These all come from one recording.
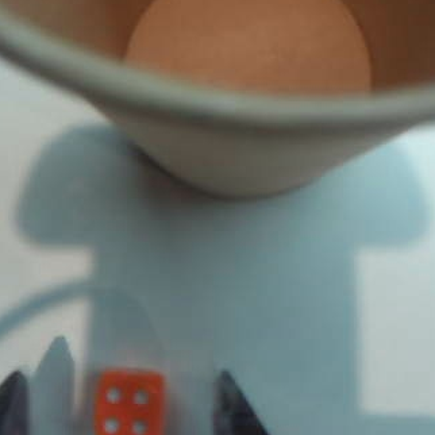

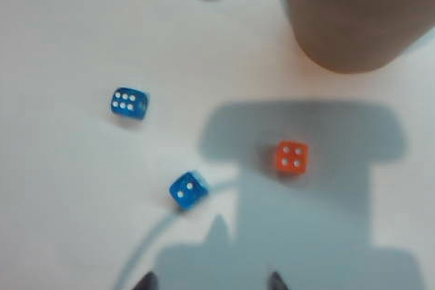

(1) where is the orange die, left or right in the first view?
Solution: Left.
